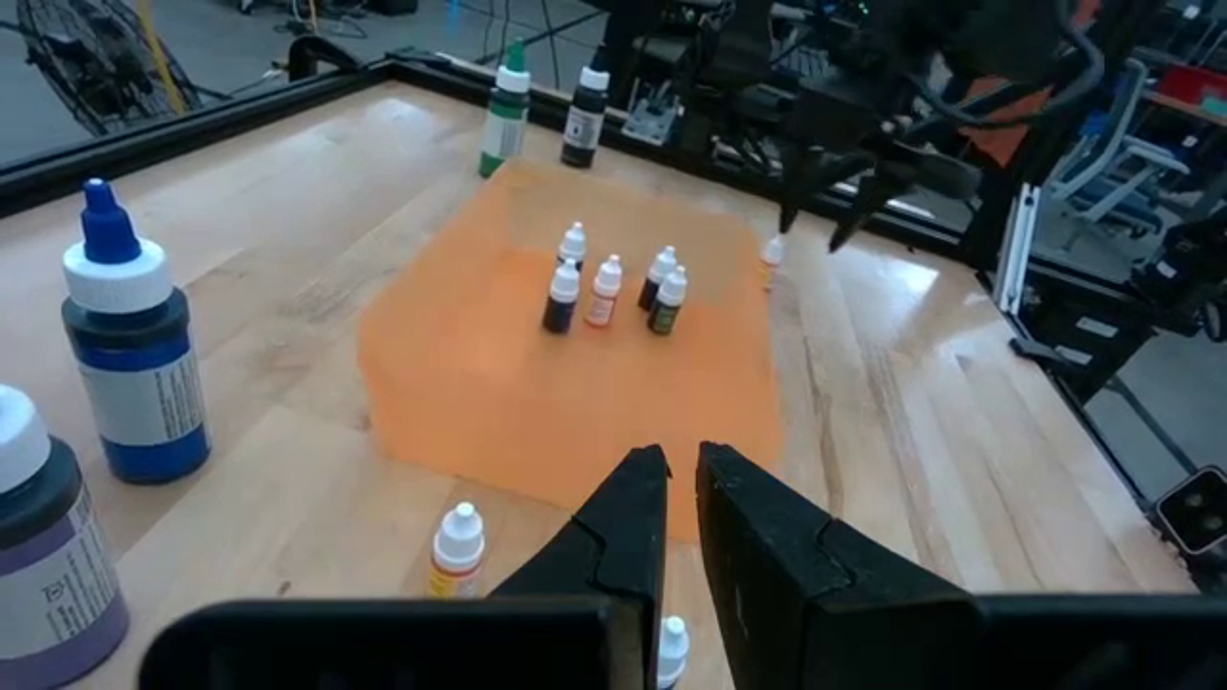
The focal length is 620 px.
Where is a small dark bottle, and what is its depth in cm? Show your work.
Position in the image: (564, 286)
Endpoints: (553, 333), (572, 258)
Size in the image = √((572 - 553)² + (333 - 258)²) = 77 px
Real size ≈ 4.9 cm
Distance from the camera = focal length · real size / size in the image = 620 · 4.9 / 77 = 39.5 cm
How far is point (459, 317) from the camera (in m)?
0.387
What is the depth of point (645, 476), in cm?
8.9
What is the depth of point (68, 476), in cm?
16.7
